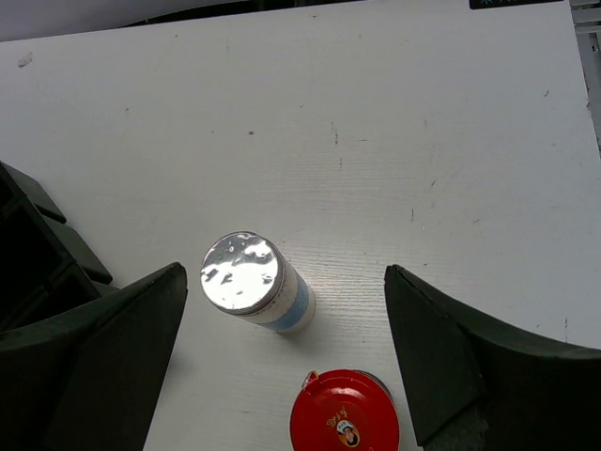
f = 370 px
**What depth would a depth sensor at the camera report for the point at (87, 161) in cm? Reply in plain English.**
Depth: 51.9 cm.

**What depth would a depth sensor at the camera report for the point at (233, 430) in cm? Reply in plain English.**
Depth: 35.6 cm.

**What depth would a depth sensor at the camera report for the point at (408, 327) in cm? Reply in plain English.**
Depth: 11.7 cm.

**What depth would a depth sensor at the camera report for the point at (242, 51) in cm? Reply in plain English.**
Depth: 52.9 cm.

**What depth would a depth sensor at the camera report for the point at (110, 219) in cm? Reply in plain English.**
Depth: 47.5 cm.

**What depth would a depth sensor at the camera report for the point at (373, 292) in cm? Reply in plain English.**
Depth: 37.4 cm.

